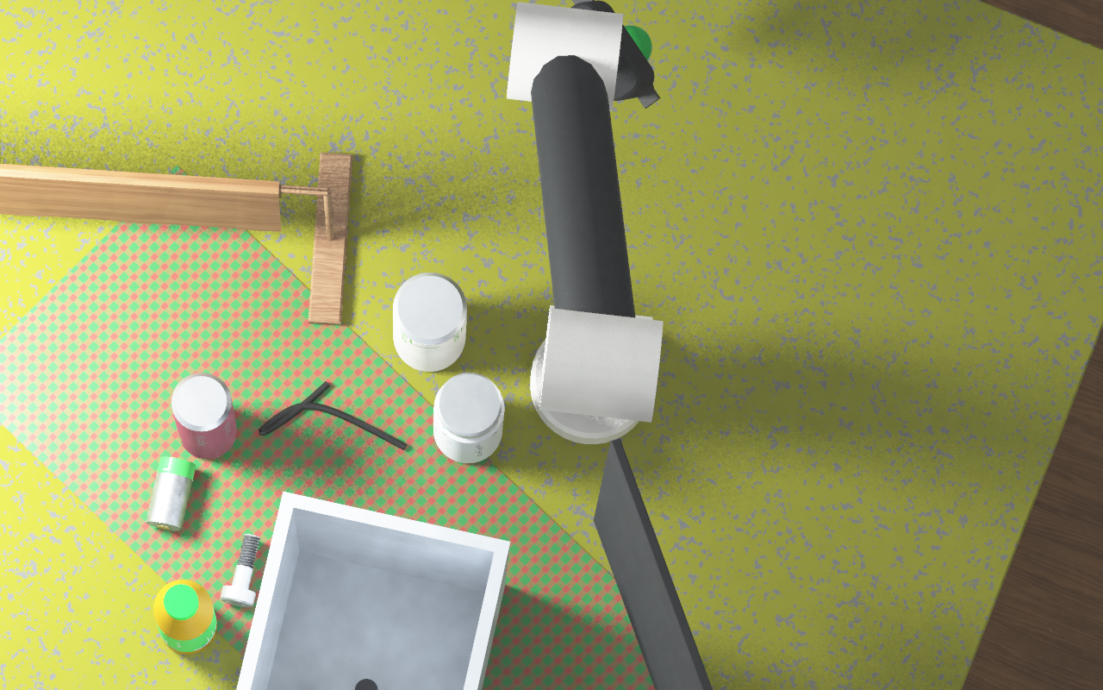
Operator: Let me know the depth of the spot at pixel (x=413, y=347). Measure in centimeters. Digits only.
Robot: 413
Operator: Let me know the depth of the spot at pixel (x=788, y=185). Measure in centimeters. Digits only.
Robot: 427
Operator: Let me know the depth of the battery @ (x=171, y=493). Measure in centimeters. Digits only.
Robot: 415
